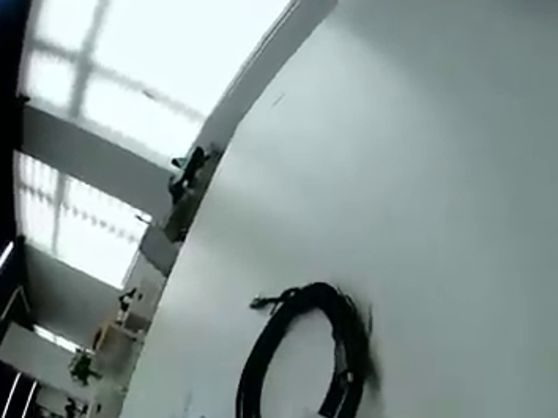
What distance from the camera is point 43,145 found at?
2.898m

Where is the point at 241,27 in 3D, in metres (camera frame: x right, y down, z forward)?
(-0.232, -1.323, 2.131)

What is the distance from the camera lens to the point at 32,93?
254.4 cm

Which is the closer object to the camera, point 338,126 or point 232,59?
point 338,126

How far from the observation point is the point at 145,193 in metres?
3.189

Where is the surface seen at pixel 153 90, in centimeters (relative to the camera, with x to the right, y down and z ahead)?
(-99.7, -103.4, 252.9)

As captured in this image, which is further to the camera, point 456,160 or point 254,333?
point 254,333

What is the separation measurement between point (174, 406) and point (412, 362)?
39.6 centimetres

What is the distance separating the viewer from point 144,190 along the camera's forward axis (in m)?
3.162

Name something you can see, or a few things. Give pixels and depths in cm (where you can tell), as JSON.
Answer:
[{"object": "coiled black cable", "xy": [303, 366]}, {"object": "white table", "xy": [514, 240], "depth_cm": 13.2}, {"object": "windows", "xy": [152, 51]}]

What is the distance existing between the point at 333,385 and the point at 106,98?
10.141 feet

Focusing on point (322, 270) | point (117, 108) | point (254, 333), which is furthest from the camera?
point (117, 108)

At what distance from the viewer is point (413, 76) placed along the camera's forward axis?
0.320 m

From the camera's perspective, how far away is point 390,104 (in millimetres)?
334

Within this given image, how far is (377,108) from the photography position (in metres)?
0.357

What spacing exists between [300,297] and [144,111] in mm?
2841

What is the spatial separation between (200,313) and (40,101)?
10.902ft

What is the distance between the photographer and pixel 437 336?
0.142 metres
